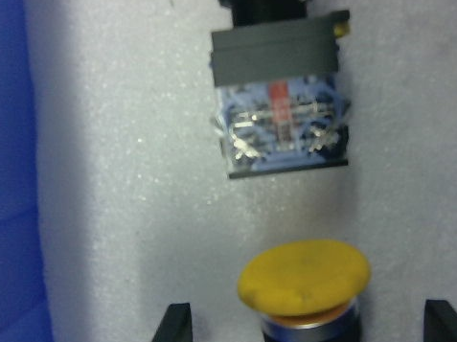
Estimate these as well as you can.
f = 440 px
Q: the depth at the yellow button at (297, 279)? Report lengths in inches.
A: about 5.2 in
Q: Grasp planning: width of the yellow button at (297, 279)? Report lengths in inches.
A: about 1.6 in
